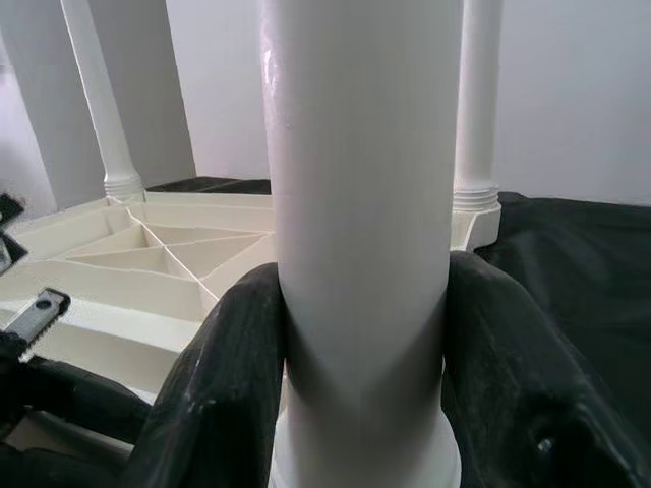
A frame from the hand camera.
The camera depth at point x=226, y=303 is 75 millimeters.
The z-distance from the camera to point x=450, y=102 is 72 millimeters.
The camera is separated from point x=369, y=177 by 68 millimeters.
Point x=337, y=133 sits 68 millimeters from the camera.
From the viewpoint of this photo, point x=420, y=198 is 71 millimeters away.
Comparing point x=467, y=85 with point x=338, y=408, the object at greater depth is point x=467, y=85.
From point x=338, y=408 to point x=420, y=198 it is 43 millimeters.
